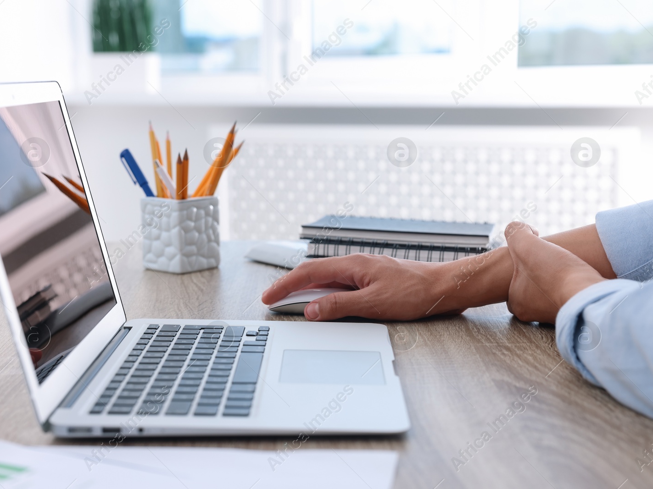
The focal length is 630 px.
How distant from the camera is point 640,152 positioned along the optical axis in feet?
6.27

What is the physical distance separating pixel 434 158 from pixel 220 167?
1.15 m

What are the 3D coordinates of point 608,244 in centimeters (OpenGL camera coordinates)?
(34, 0, -77)

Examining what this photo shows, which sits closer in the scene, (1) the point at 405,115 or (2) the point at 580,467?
(2) the point at 580,467

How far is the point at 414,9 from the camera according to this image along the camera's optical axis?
2.14 m

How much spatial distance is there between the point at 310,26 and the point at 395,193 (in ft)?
2.26

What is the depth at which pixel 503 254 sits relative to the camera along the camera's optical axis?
831 mm

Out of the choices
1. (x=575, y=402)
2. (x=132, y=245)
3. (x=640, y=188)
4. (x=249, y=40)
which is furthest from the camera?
(x=249, y=40)

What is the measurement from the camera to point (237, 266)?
1053 millimetres

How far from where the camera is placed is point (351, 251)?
0.95m

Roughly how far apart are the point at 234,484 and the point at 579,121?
6.01ft

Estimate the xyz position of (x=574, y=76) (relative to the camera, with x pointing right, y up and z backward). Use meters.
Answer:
(0.80, 0.54, -2.05)

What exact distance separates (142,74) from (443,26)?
3.50 ft

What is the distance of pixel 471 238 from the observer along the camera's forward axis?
3.02ft

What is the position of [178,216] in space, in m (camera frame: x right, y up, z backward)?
(-0.23, 0.04, -0.97)

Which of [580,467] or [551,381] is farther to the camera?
[551,381]

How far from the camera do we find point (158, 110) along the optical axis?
228cm

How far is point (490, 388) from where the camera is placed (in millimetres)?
555

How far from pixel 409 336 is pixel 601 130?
56.6 inches

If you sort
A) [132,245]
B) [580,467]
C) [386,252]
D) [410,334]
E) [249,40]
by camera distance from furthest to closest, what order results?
1. [249,40]
2. [132,245]
3. [386,252]
4. [410,334]
5. [580,467]

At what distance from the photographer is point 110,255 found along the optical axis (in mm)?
1087

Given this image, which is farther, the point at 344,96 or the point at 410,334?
the point at 344,96

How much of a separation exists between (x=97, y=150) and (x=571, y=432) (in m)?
2.22
